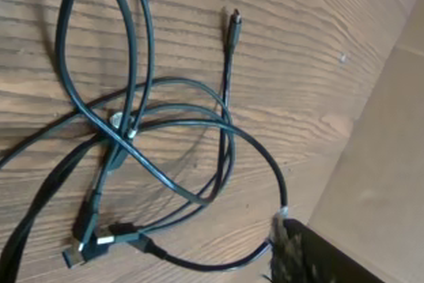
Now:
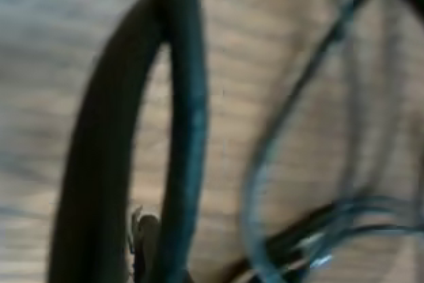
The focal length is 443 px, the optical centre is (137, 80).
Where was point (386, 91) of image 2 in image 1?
[188, 6]
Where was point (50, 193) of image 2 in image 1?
out of view
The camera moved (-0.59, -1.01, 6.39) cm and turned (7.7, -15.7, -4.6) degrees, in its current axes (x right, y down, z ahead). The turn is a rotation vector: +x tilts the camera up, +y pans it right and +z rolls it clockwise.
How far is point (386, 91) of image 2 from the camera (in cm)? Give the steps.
Match in image 1: (188, 6)
Lens distortion: small
Without the rotation = (188, 6) rotated by (-7.7, 15.7, 4.6) degrees = (321, 73)
Disparity in x = 321 − 386 = -65 px
Pixels from centre = 321 − 137 = 184 px
Depth = (focal length × move right − pixels from centre × move ahead) / disparity = (443 × (-0.59) − 184 × 6.39) / (-65) = (-261.37 − 1175.76) / (-65) = -1437.13 / (-65) = 22.1 cm
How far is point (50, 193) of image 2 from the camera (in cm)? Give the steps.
Match in image 1: out of view, so can't triangulate
Depth ≈ 13.5 cm
